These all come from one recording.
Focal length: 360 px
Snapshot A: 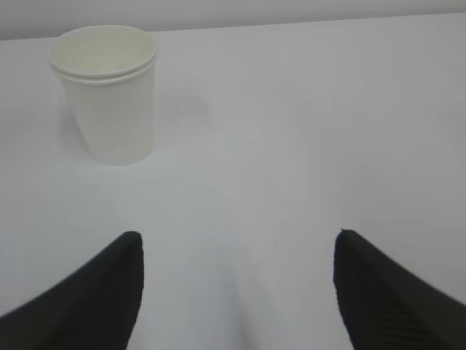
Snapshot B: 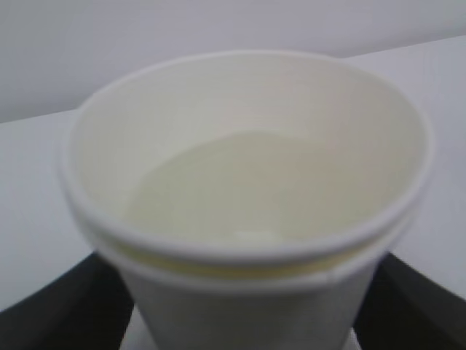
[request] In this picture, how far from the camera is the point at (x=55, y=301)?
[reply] 7.8 cm.
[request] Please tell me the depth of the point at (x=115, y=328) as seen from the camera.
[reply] 10.1 cm.
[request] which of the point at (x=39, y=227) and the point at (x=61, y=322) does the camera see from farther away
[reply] The point at (x=39, y=227).
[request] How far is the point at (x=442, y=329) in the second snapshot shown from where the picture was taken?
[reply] 6.6 cm.
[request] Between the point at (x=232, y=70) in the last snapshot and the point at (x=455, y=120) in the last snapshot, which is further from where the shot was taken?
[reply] The point at (x=455, y=120) in the last snapshot.
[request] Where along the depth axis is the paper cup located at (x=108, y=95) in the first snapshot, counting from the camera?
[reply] 23.5 cm.
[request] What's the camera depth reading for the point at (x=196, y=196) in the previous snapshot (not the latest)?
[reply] 26.9 cm.
